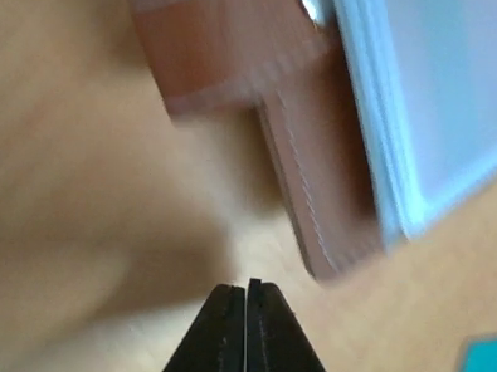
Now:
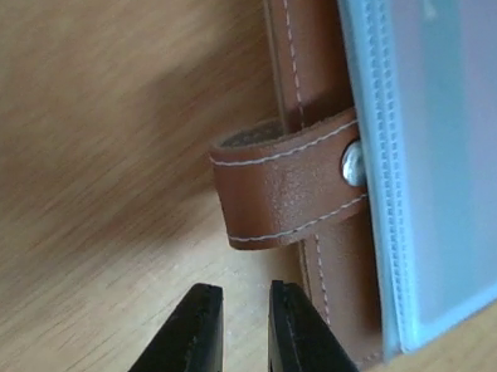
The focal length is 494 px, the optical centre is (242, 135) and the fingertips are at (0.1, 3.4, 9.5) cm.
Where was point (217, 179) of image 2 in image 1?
[141, 29]
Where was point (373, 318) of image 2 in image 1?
[364, 200]
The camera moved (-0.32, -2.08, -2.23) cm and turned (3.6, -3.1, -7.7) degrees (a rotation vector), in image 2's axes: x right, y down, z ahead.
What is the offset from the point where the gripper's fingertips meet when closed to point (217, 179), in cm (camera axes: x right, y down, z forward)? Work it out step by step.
Same point in image 1: (141, 29)
Lens distortion: small
With the camera's turn undone = (141, 29) rotated by (-3.6, 3.1, 7.7) degrees = (182, 51)
Disparity in y = 51 - 179 = -128 px
Pixels from centre = 51 - 135 = -84 px
Depth = (focal length · move down - pixels from centre · move ahead) / disparity = (494 · (-2.08) - (-84) · (-2.23)) / (-128) = (-1027.52 - 187.32) / (-128) = -1214.84 / (-128) = 9.5 cm
Right of the camera = (x - centre x) · depth / focal length = (217 - 242) · 9.5 / 494 = -0.5 cm
Down from the camera = (y - centre y) · depth / focal length = (179 - 135) · 9.5 / 494 = 0.8 cm
From the fingertips = (right, down, depth) - fingertips = (-0.5, 0.8, 9.5) - (0.1, 3.4, 9.5) = (-0.6, -2.6, 0.0) cm
Is that point where the fingertips would close? no
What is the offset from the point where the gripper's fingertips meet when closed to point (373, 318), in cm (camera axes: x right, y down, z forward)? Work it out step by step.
Same point in image 1: (364, 200)
Lens distortion: small
With the camera's turn undone = (364, 200) rotated by (-3.6, 3.1, 7.7) degrees = (382, 251)
Disparity in y = 251 - 318 = -67 px
Pixels from centre = 251 - 135 = 116 px
Depth = (focal length · move down - pixels from centre · move ahead) / disparity = (494 · (-2.08) - 116 · (-2.23)) / (-67) = (-1027.52 - (-258.68)) / (-67) = -768.84 / (-67) = 11.5 cm
Right of the camera = (x - centre x) · depth / focal length = (373 - 242) · 11.5 / 494 = 3.0 cm
Down from the camera = (y - centre y) · depth / focal length = (318 - 135) · 11.5 / 494 = 4.3 cm
From the fingertips = (right, down, depth) - fingertips = (3.0, 4.3, 11.5) - (0.1, 3.4, 9.5) = (2.9, 0.9, 2.0) cm
Is that point where the fingertips would close? maybe
